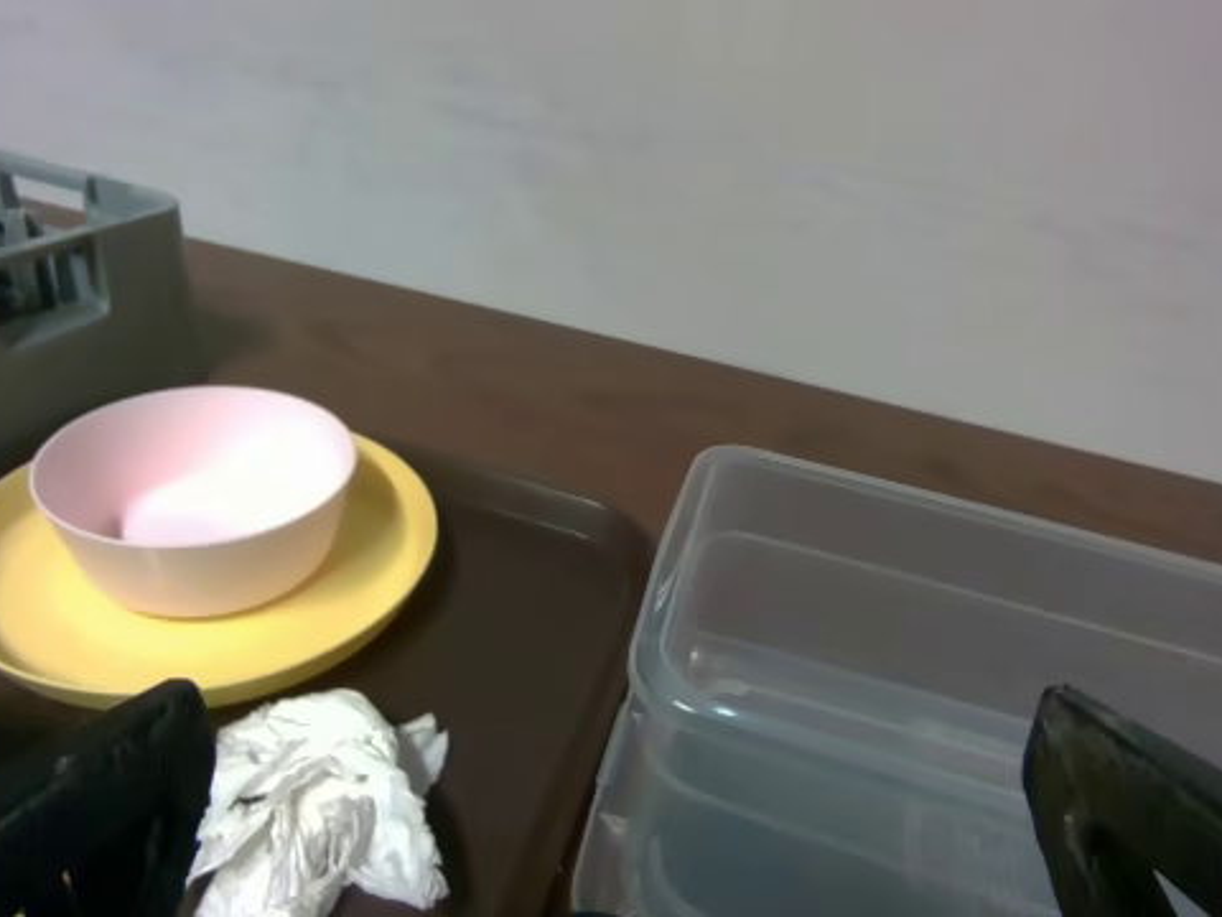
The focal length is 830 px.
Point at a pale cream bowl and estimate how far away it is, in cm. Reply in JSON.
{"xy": [189, 482], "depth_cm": 36.4}
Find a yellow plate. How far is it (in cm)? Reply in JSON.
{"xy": [82, 648], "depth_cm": 29.4}
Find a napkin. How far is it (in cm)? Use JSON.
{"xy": [314, 829], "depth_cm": 22.6}
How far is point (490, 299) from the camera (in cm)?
63.3
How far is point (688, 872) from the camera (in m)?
0.243
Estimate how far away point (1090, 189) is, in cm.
50.0
